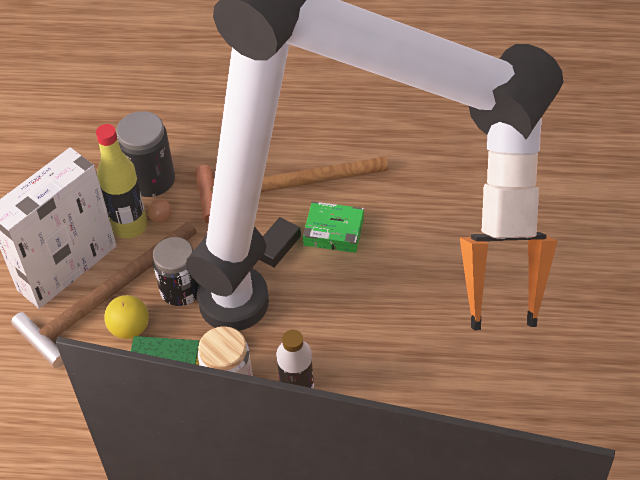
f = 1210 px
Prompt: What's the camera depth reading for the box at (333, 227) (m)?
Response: 1.99

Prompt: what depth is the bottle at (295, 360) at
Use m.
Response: 1.74

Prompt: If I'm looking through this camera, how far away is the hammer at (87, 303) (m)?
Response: 1.92

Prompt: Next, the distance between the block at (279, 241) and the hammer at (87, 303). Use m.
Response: 0.32

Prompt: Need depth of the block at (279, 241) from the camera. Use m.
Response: 1.97

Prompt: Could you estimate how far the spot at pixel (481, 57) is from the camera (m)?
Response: 1.45

